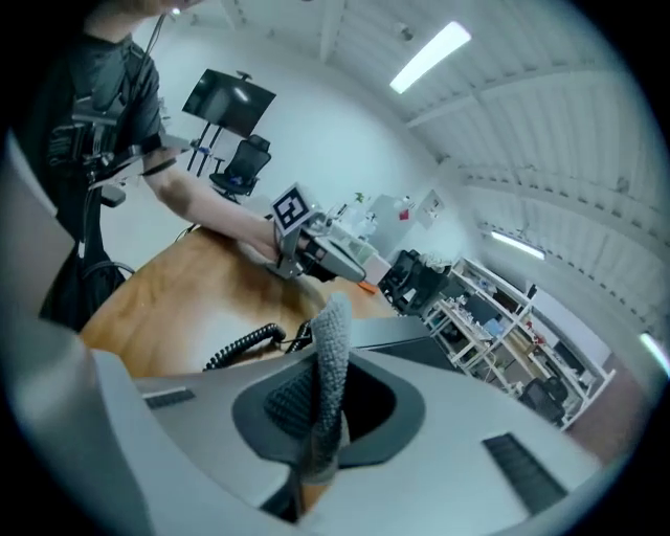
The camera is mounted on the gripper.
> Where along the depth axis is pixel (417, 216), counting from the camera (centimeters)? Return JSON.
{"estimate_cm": 264}
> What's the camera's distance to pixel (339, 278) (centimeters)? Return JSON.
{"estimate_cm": 48}
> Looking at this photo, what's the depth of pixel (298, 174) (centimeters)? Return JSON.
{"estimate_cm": 216}
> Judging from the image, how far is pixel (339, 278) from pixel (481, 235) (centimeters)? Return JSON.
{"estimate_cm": 439}
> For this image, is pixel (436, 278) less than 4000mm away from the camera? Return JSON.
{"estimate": true}
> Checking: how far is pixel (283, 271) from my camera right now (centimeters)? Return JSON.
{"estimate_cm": 29}
